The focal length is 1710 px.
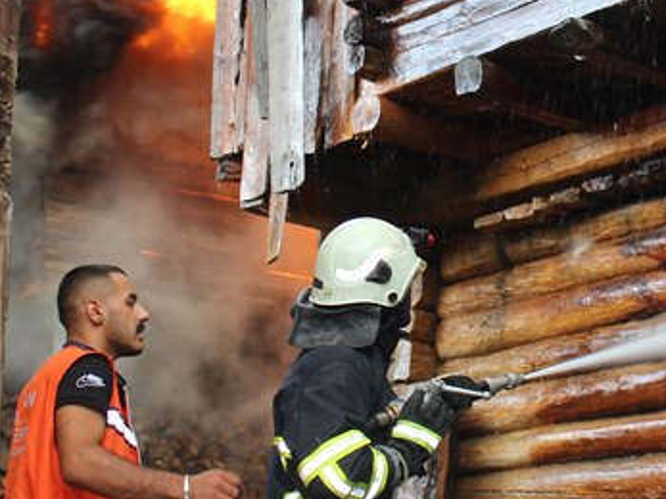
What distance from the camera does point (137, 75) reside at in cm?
1869

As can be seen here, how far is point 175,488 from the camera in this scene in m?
5.88

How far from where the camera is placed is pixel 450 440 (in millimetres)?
11550

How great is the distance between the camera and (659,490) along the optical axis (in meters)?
10.2

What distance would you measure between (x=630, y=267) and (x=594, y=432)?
3.54ft

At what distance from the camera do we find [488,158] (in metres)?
11.9

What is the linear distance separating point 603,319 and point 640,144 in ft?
3.76

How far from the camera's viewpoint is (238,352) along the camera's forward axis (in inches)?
735

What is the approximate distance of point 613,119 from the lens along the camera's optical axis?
36.2ft

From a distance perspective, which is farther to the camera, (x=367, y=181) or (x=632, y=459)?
(x=367, y=181)

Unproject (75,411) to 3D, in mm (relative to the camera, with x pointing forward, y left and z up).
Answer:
(6057, 886, -558)

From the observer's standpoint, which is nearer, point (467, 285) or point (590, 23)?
point (590, 23)

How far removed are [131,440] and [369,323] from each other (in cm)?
98

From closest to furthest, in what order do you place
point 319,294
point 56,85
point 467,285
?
point 319,294, point 467,285, point 56,85

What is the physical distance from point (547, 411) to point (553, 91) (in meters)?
2.10

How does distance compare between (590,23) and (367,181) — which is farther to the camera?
(367,181)

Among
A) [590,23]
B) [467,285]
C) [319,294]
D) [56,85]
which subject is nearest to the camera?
[319,294]

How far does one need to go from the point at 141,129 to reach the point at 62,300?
1232 centimetres

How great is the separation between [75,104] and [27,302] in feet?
8.21

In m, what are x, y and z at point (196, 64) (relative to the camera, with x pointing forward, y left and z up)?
(19.07, 1.51, 2.06)

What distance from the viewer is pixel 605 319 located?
1089 cm

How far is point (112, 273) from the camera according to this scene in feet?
21.8

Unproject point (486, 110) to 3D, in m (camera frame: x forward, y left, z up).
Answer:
(11.28, -1.02, 0.92)
